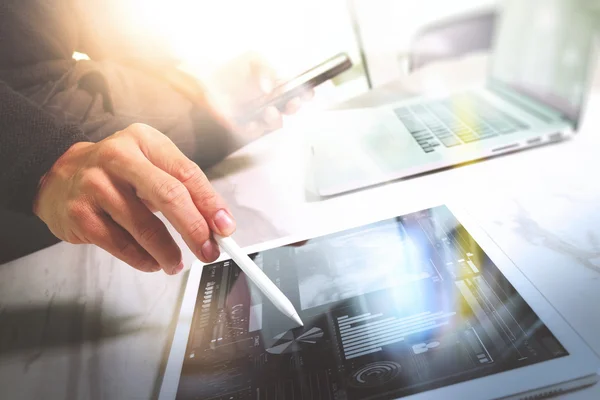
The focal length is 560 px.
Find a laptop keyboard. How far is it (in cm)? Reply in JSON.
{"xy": [456, 121], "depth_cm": 86.3}
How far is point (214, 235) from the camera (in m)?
0.611
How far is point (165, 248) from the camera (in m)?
0.645
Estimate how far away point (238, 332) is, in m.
0.591
